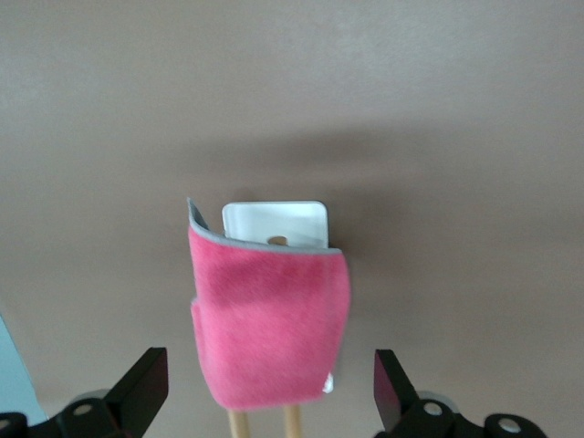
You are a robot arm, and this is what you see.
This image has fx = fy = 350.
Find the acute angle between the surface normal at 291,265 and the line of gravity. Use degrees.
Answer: approx. 53°
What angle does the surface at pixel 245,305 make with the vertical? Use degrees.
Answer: approx. 65°
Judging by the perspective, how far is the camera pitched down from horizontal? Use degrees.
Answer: approx. 69°
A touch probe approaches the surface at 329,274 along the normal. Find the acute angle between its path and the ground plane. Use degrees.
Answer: approx. 15°
